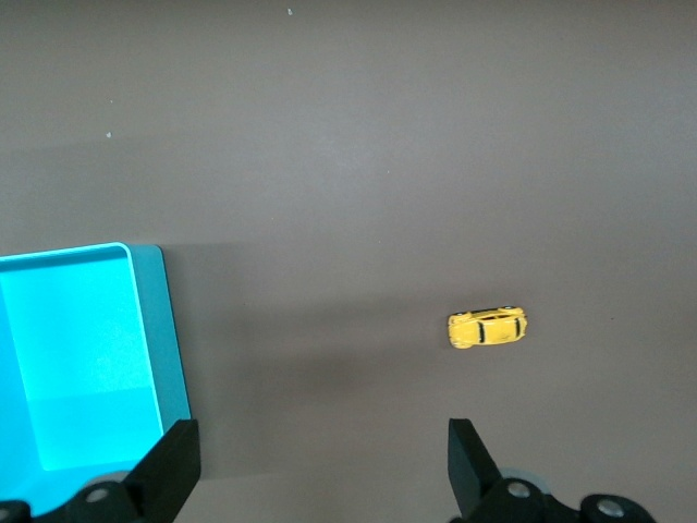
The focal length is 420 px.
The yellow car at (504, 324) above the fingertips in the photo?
Yes.

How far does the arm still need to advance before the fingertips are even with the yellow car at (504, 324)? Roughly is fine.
Roughly 14in.

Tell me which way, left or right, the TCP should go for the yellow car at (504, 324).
Right.

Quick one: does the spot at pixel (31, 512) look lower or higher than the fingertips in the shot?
Lower.

